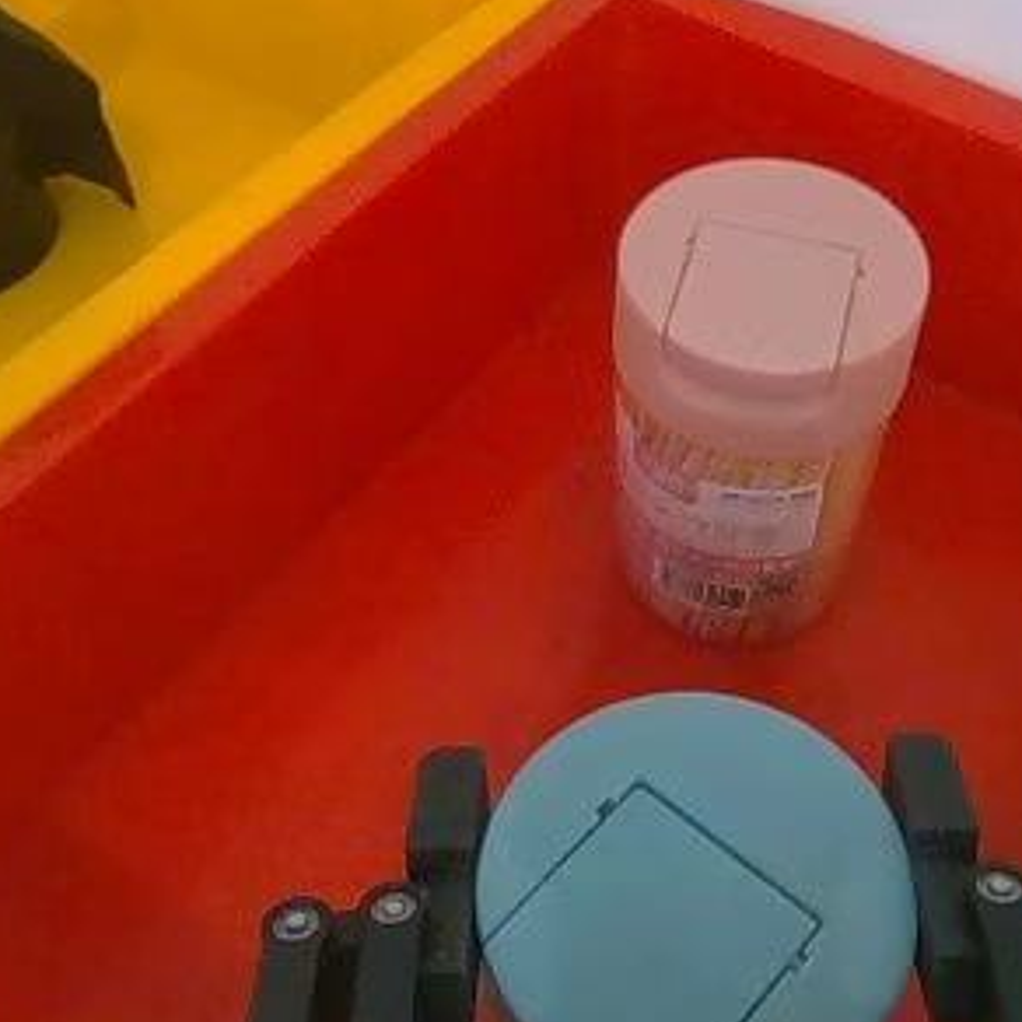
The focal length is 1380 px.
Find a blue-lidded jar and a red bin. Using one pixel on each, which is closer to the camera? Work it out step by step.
Blue-lidded jar: at (663, 953), depth: about 14.1 cm
Red bin: at (36, 666), depth: about 22.1 cm
Comparison: 14.1 < 22.1
Answer: blue-lidded jar
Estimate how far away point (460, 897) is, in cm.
14.4
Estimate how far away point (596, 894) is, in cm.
14.4
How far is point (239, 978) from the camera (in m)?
0.226
